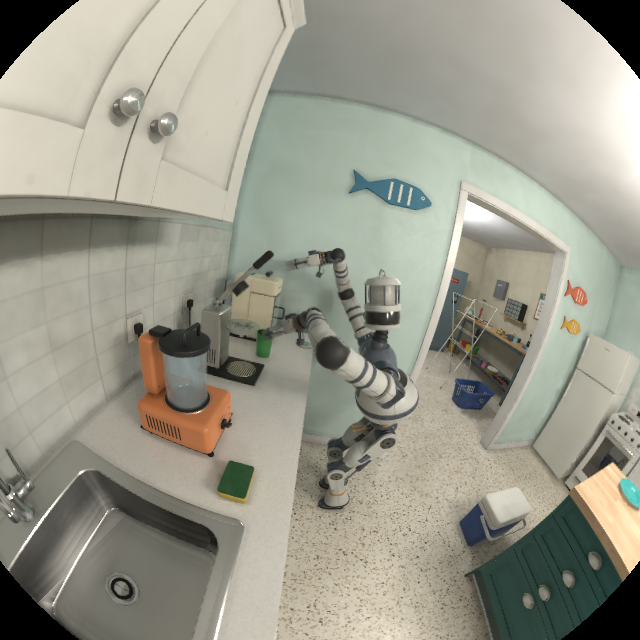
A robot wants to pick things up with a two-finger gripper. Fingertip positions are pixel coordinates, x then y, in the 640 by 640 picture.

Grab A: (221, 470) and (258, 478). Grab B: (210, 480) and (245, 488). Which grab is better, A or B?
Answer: A

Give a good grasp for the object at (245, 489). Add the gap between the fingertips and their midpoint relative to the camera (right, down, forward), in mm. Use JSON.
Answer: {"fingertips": [[219, 478], [254, 488]], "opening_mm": 86, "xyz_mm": [-190, 374, 440]}

